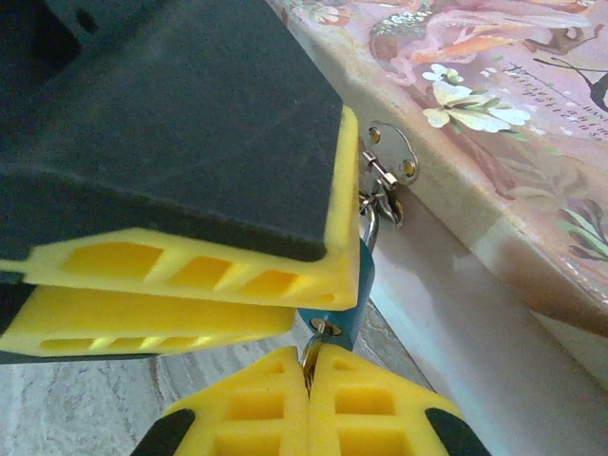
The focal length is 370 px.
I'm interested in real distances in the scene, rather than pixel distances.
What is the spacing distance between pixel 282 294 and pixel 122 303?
0.03m

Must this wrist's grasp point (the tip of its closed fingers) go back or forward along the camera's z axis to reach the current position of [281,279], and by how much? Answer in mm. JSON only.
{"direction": "back", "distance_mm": 29}

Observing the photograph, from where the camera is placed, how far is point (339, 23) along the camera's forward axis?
133 mm

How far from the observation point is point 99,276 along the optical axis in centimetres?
5.0

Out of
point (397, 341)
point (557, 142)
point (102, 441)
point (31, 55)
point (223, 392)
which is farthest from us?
point (397, 341)

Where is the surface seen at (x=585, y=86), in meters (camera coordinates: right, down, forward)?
(0.090, -0.046, 0.118)

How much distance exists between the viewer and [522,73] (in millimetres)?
121

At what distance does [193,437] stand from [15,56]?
5.7cm

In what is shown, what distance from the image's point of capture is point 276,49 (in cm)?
6.2

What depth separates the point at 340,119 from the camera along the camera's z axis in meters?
0.07

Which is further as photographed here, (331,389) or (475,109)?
(475,109)

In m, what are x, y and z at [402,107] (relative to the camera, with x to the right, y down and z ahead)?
(0.027, -0.034, 0.104)

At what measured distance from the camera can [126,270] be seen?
0.05 meters

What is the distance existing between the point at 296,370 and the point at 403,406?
0.02 meters

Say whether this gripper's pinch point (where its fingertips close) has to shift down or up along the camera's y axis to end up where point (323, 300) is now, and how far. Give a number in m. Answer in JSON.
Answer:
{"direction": "up", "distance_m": 0.021}

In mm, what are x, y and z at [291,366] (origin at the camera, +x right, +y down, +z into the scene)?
(-3, 30, 81)

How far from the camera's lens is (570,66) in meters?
0.13

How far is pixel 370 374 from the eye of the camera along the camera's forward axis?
7.6 cm

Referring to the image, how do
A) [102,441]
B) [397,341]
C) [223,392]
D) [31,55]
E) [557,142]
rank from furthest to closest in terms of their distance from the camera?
[397,341], [102,441], [557,142], [223,392], [31,55]

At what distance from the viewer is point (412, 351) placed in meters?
0.14

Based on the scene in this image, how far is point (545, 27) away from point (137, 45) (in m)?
0.16

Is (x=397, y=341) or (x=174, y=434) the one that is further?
(x=397, y=341)

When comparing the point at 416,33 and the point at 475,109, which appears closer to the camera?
the point at 475,109

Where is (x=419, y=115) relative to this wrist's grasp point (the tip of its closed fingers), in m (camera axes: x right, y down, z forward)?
(0.031, -0.067, 0.009)

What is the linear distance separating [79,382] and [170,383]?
3.2 cm

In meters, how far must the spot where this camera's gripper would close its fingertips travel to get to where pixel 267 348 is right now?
0.06
